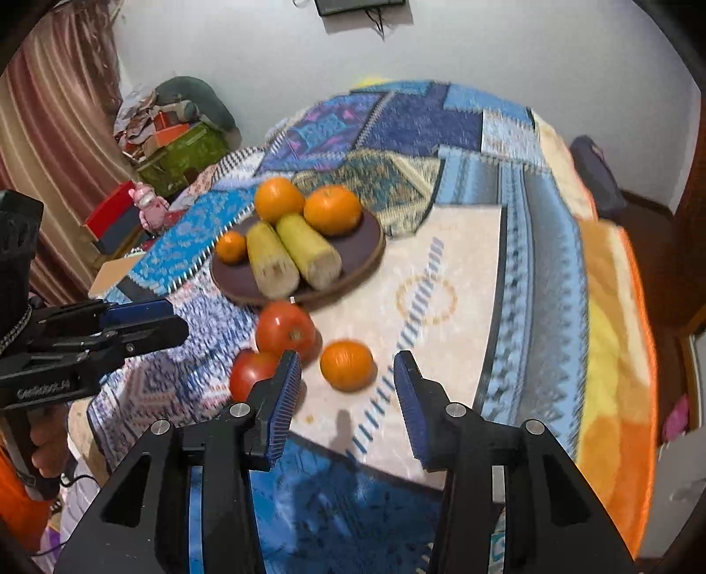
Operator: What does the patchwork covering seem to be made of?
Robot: It seems to be made of pieces of fabric sewn together.
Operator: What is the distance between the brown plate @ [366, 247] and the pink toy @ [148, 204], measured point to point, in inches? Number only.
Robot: 38.5
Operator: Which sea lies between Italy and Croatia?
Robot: the Adriatic Sea
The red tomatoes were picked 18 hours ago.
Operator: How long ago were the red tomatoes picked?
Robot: 18 hours ago
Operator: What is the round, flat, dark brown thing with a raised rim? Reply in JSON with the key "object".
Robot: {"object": "plate"}
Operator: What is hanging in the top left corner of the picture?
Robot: a striped curtain
